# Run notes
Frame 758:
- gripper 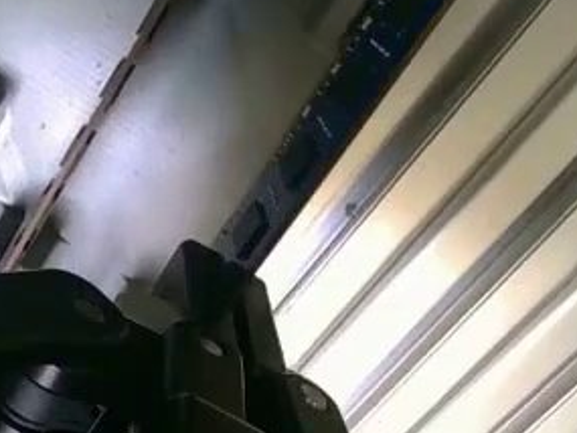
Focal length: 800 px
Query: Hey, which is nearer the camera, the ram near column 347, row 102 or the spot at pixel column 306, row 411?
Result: The spot at pixel column 306, row 411
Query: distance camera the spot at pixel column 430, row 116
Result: 20.0 cm
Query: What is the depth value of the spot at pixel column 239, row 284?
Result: 14.8 cm
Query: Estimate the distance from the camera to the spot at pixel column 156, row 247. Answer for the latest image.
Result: 20.1 cm
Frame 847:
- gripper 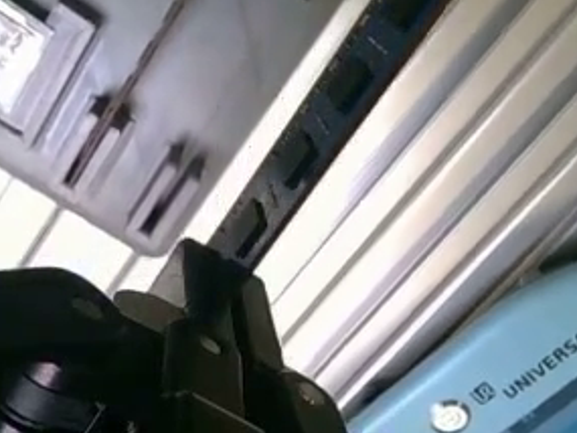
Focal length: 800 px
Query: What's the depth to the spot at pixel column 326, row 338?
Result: 37.2 cm
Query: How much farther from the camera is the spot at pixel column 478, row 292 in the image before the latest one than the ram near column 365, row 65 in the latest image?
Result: 6.9 cm
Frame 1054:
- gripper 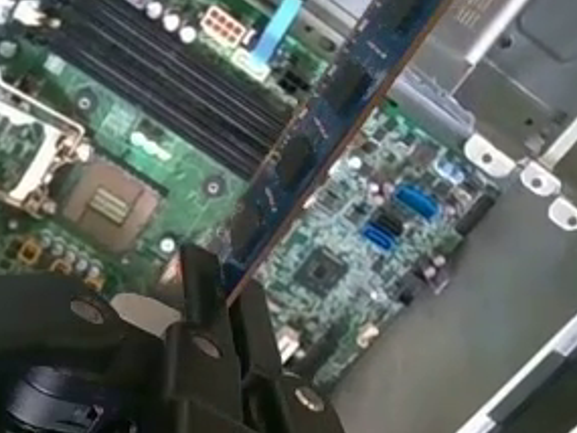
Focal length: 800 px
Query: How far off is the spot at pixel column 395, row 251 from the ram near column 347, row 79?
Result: 27.6 cm
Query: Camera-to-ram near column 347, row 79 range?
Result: 14.9 cm
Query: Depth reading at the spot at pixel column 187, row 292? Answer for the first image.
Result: 13.7 cm
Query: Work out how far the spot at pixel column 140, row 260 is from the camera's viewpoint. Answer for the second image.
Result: 35.5 cm
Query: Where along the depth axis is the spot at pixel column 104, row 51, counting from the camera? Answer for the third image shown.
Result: 37.2 cm
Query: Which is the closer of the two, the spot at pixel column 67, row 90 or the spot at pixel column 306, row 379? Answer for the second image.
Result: The spot at pixel column 306, row 379
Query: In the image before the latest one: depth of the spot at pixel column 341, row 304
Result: 36.7 cm
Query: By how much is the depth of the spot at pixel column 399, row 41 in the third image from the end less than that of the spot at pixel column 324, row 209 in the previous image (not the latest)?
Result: 20.1 cm
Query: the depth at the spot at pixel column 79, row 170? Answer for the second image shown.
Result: 32.0 cm
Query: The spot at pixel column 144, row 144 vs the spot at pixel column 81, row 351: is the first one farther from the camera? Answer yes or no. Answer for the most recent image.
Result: Yes
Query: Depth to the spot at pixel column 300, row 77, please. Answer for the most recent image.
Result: 38.2 cm
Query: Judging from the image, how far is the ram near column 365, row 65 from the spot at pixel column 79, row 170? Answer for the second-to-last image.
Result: 19.7 cm
